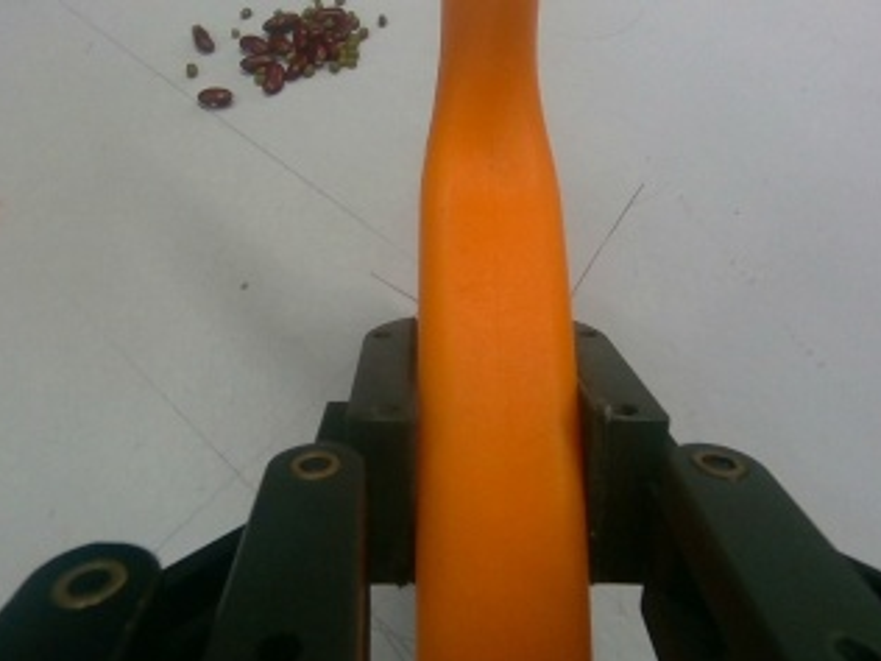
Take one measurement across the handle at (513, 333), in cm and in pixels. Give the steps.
Actual size ≈ 2.2 cm
Endpoints: (419, 337), (573, 332)
Apparent size = √((573 - 419)² + (337 - 332)²) = 154 px
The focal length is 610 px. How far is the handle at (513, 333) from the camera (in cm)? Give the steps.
Distance = focal length × actual size / apparent size = 610 × 2.2 / 154 = 8.7 cm
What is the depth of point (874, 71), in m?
0.258
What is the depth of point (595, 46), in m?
0.270
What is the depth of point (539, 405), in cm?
8.3
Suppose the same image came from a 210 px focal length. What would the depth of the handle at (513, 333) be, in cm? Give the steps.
Distance = focal length × actual size / apparent size = 210 × 2.2 / 154 = 3.0 cm
